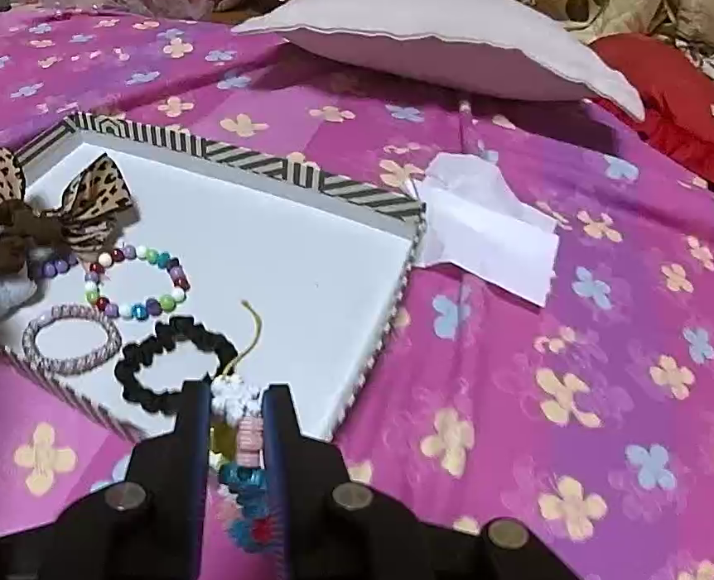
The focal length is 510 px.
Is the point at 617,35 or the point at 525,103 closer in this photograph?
the point at 525,103

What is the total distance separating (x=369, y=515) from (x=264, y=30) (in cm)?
47.7

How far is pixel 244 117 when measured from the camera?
47.5 cm

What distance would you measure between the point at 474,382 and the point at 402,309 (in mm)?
72

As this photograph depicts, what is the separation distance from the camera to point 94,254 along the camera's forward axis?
0.319 m

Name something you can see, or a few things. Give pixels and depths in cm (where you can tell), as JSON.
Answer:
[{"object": "leopard bow scrunchie", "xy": [52, 207]}, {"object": "grey hair tie", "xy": [73, 339]}, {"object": "pillow", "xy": [425, 41], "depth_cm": 44.8}, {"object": "coloured bead bracelet", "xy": [139, 281]}, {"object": "red cushion", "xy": [690, 124]}, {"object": "multicoloured woven bracelet", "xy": [243, 480]}]

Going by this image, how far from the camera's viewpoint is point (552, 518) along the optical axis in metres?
0.250

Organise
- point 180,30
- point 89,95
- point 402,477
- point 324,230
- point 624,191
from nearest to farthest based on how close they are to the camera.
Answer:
point 402,477, point 324,230, point 624,191, point 89,95, point 180,30

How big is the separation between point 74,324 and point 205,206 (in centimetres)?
14.1

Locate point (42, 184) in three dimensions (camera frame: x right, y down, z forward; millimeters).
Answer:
(-269, -93, 372)

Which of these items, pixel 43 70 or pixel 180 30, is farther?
pixel 180 30

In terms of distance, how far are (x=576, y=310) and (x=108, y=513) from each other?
0.357 m

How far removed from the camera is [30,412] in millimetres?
242

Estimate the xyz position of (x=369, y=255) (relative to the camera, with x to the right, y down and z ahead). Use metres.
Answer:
(0.009, -0.024, 0.361)

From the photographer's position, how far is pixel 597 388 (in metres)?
0.313

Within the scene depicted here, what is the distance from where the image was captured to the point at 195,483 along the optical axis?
0.076 m

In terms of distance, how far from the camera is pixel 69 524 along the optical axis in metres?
0.059

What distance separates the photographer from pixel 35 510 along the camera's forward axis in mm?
206
